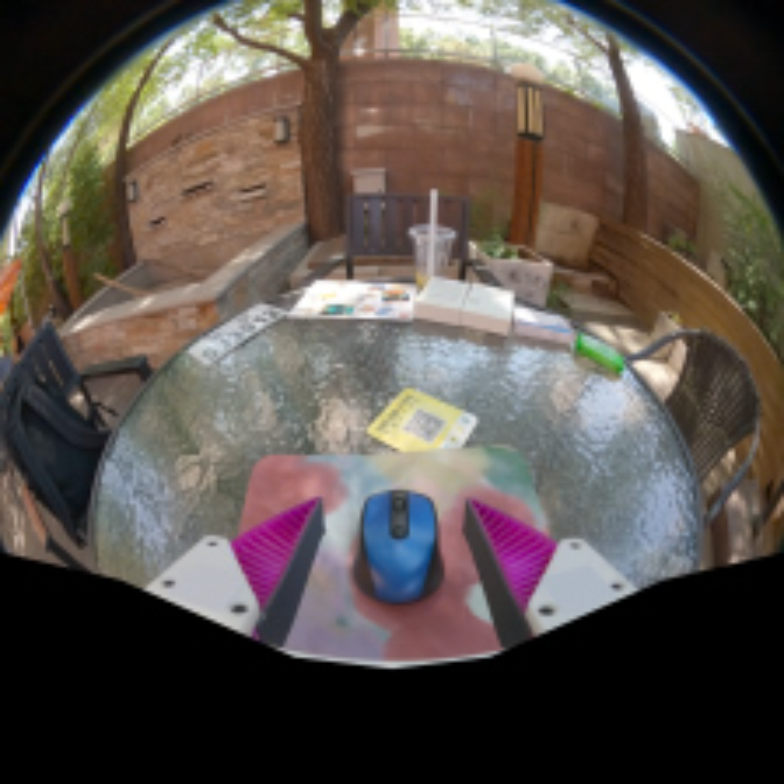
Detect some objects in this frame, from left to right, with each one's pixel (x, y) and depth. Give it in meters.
1. colorful paper sheet: [327, 299], 0.525 m
2. colorful mouse pad: [330, 621], 0.163 m
3. blue computer mouse: [397, 561], 0.169 m
4. yellow card: [414, 421], 0.310 m
5. clear plastic cup: [421, 236], 0.496 m
6. white box: [442, 299], 0.469 m
7. white box: [488, 309], 0.448 m
8. white box: [530, 323], 0.435 m
9. white planter: [533, 281], 1.546 m
10. green object: [589, 348], 0.388 m

